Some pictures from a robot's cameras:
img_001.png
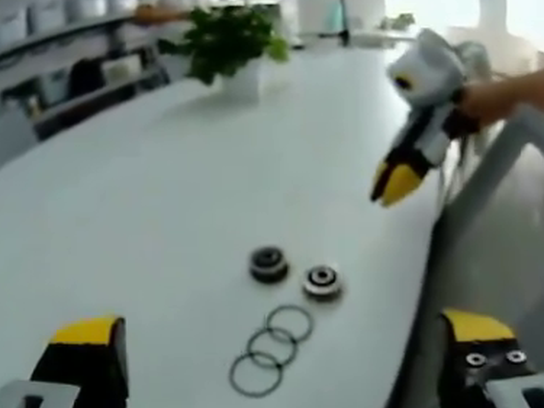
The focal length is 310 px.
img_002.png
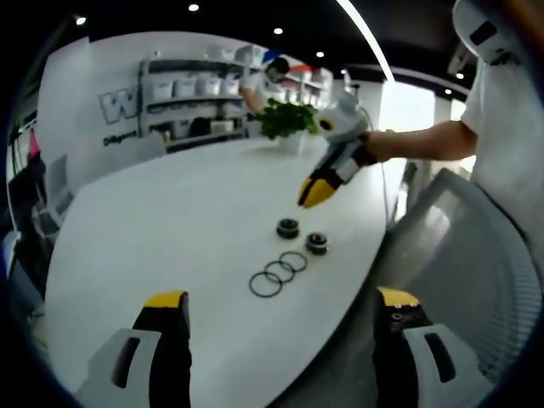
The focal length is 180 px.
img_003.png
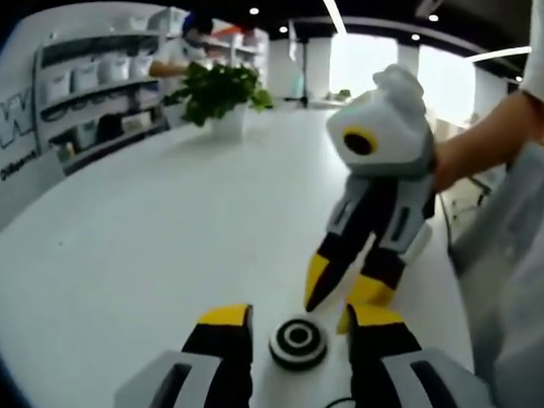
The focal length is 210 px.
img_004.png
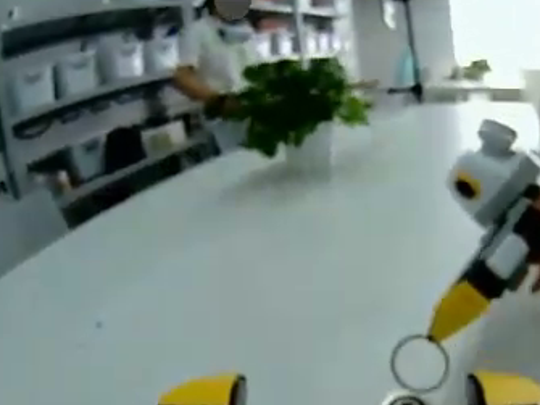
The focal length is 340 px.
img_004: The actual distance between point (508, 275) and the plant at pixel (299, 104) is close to 659 millimetres.
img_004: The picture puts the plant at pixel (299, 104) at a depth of 782 millimetres.
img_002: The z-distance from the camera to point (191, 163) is 747 millimetres.
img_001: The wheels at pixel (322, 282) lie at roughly 292 millimetres from the camera.
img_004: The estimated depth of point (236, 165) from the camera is 1176 millimetres.
